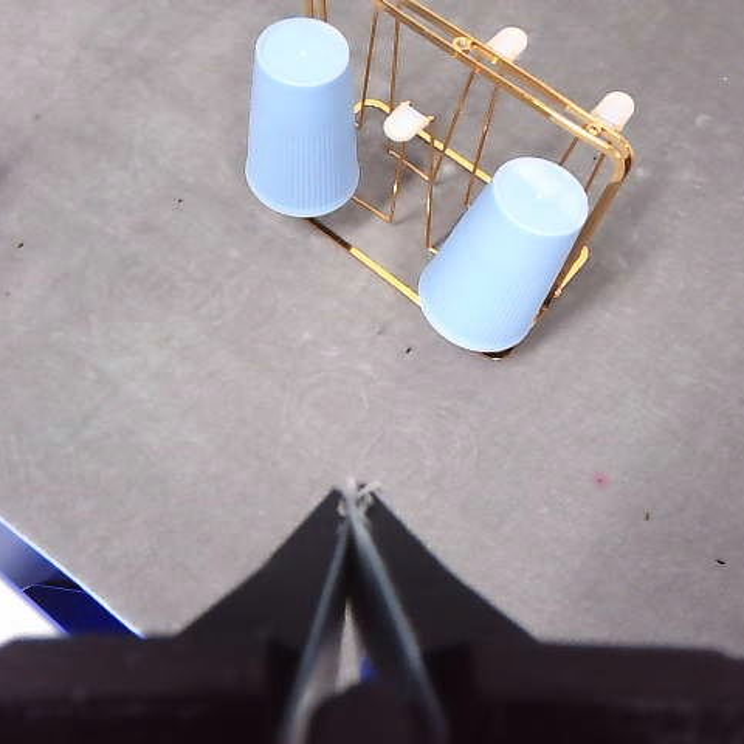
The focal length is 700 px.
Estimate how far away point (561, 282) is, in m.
0.493
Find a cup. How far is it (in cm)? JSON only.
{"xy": [303, 163], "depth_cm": 43.8}
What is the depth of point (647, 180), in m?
0.574
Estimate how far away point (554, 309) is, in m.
0.526
